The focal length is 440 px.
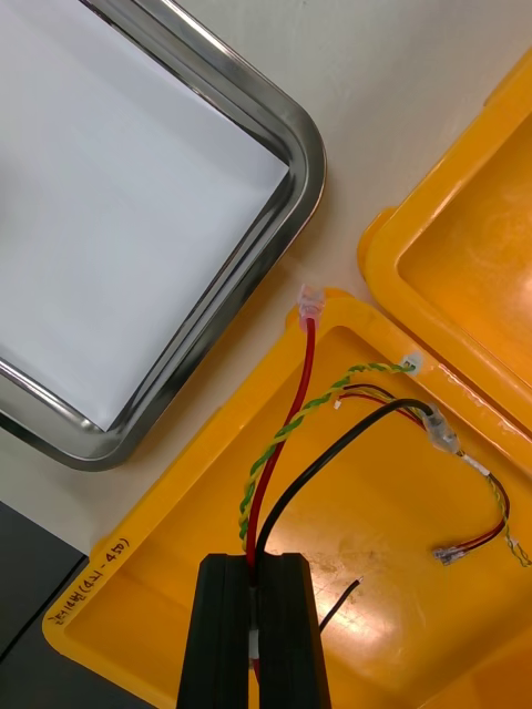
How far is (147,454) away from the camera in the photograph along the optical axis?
0.32 meters

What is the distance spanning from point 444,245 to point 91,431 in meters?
0.26

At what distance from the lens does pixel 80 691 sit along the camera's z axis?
0.54m

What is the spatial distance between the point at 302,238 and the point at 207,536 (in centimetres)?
23.2

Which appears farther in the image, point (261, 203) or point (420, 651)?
point (420, 651)

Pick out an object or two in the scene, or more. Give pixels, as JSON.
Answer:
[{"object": "black cable", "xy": [329, 452]}]

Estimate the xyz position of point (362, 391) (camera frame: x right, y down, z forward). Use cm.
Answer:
(7.1, 2.5, 29.0)

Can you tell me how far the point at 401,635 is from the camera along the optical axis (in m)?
0.36

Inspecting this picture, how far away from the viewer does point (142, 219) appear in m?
0.26

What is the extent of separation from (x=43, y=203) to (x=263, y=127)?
5.44 inches

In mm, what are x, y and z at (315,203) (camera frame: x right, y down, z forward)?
(30, -78, 226)

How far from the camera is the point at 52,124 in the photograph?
0.25 meters

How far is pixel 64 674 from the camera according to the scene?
0.53m

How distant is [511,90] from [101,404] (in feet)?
0.93

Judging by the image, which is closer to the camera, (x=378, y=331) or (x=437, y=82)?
(x=378, y=331)

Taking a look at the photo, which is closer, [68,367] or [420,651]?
[68,367]

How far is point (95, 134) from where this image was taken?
0.25 meters

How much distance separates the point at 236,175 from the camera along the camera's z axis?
251 millimetres
